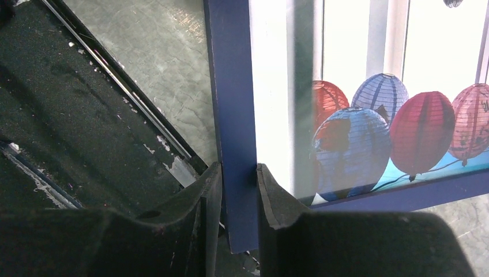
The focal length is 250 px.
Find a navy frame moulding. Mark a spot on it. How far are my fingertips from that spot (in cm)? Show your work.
Where the fingertips would meet: pixel (239, 168), depth ≈ 14.9 cm
Navy frame moulding: pixel (226, 12), depth ≈ 12.6 cm
Ahead = object depth − fingertip depth = 12.6 − 14.9 = -2.3 cm
Right of the fingertips ≈ -0.6 cm
Down from the fingertips ≈ -8.2 cm
Distance = √(ahead² + right² + down²) = √((-2.3)² + (-0.6)² + (-8.2)²) = 8.5 cm
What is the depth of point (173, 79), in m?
0.143
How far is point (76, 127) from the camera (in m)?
0.134
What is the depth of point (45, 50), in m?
0.123
